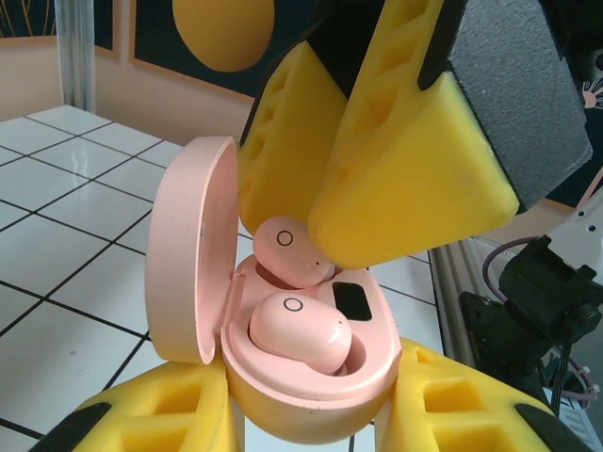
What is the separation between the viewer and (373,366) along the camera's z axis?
7.2 centimetres

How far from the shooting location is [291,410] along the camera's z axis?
0.219ft

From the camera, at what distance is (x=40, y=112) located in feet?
2.060

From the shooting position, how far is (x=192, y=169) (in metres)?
0.071

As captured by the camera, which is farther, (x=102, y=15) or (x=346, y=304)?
(x=102, y=15)

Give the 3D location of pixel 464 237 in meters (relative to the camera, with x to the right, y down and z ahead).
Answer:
(0.033, 0.002, 0.075)

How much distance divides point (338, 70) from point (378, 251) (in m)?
0.070

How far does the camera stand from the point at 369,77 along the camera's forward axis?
0.259 ft

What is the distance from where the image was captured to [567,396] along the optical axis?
417mm

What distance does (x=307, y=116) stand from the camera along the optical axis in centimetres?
11.4

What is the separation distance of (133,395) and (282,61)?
0.106 m

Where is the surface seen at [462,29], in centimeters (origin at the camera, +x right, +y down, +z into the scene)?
(2.7, -3.3, 6.1)

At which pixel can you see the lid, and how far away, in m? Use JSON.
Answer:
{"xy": [189, 254], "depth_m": 0.061}

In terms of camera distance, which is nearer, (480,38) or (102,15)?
(480,38)

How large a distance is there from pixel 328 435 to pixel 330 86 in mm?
98

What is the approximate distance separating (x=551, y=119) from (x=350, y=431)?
75 mm

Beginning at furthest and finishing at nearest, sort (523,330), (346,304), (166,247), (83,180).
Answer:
1. (83,180)
2. (523,330)
3. (346,304)
4. (166,247)

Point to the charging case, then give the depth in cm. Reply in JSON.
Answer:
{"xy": [311, 386], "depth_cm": 6.7}

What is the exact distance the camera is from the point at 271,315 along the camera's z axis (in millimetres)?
74
